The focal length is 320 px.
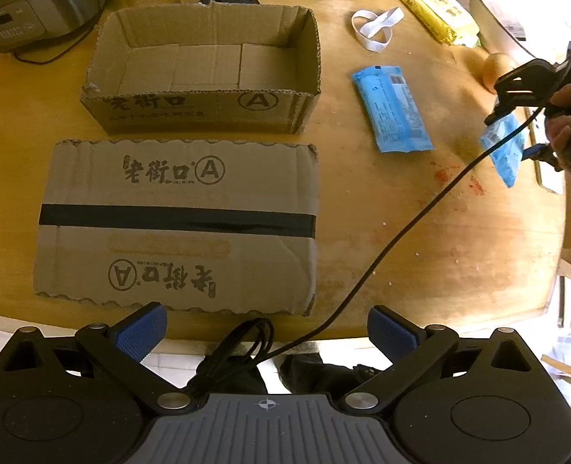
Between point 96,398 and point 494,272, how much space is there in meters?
0.409

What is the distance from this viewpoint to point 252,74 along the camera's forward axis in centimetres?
30.4

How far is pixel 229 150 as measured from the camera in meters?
0.221

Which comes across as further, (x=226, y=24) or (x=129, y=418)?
(x=226, y=24)

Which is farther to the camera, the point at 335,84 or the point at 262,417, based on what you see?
the point at 335,84

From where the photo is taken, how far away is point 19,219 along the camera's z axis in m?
0.260

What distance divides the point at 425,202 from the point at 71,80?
435 mm

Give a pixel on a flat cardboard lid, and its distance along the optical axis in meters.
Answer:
[179, 223], 0.209 meters

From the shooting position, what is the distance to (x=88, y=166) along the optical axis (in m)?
0.206

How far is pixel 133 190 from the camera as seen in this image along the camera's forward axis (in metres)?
0.208

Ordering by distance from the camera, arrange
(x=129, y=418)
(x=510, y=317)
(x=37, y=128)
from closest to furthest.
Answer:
(x=129, y=418) < (x=37, y=128) < (x=510, y=317)

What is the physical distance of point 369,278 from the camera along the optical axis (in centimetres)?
30.4

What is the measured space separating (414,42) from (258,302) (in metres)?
0.401

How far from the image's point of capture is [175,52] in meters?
0.302

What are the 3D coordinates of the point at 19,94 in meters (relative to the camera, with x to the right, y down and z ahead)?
(-0.332, -0.188, 0.278)

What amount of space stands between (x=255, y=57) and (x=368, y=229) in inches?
8.50

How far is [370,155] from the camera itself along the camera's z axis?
0.326 metres

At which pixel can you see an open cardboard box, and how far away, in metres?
[205, 72], 0.304 metres

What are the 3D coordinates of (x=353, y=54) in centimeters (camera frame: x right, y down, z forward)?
(8.4, -21.7, 34.3)
